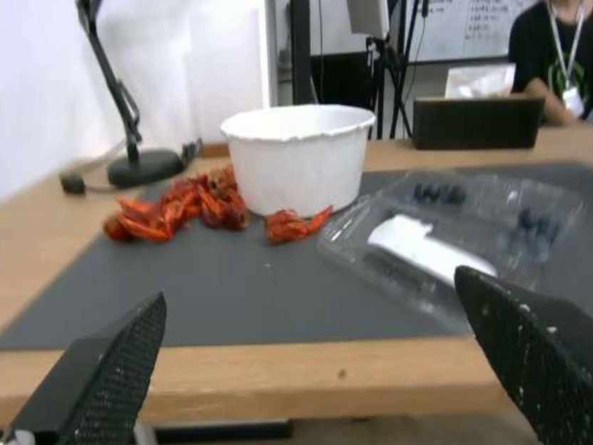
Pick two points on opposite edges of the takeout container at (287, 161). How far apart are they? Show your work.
Real span ≈ 18.0 cm
Endpoints: (232, 161), (363, 161)
Span in pixels = 363 - 232 = 131 px
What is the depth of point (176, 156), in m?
0.71
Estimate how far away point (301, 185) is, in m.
0.45
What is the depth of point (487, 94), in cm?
70.4
